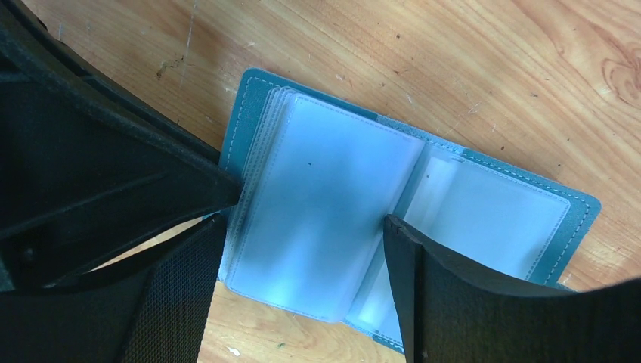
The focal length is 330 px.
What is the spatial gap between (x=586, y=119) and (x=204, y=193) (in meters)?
0.17

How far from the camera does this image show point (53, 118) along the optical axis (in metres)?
0.09

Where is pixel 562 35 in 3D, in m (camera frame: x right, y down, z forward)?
(0.107, -0.063, 0.140)

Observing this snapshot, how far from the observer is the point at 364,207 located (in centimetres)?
14.2

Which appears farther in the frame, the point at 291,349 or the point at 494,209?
the point at 291,349

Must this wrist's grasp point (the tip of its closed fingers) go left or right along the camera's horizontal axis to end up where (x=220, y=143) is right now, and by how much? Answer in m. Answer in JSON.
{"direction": "left", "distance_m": 0.039}

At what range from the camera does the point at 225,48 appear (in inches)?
5.55

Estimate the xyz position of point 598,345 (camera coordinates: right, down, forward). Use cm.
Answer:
(3.5, 2.0, 4.0)

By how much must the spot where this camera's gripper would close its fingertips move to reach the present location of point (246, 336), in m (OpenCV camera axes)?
(-0.033, 0.065, 0.025)

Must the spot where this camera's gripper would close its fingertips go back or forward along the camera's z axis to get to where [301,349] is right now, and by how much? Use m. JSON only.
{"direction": "forward", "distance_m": 0.027}

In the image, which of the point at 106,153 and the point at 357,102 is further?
the point at 357,102

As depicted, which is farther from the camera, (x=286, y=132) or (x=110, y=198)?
(x=286, y=132)

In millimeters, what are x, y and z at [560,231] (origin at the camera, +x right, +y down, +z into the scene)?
(108, 23, 143)

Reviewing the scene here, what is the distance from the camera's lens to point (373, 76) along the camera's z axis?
0.14 meters

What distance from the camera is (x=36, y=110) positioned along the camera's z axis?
84 millimetres

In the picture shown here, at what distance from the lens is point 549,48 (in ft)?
0.46

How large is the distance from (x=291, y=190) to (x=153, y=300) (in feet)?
0.23

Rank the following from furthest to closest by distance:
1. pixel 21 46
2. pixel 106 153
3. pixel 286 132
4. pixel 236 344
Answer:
pixel 236 344
pixel 286 132
pixel 106 153
pixel 21 46

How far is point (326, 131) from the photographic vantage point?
0.13 meters

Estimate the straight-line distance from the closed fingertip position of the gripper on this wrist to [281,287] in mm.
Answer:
32

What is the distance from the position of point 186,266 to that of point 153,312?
22 millimetres

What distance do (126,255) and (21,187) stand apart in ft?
0.24

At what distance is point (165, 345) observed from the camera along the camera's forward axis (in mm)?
90

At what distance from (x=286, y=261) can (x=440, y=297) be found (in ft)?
0.26

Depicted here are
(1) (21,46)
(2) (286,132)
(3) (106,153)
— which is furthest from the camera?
(2) (286,132)

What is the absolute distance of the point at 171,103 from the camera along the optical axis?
0.480 feet

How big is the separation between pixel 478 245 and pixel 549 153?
0.183ft
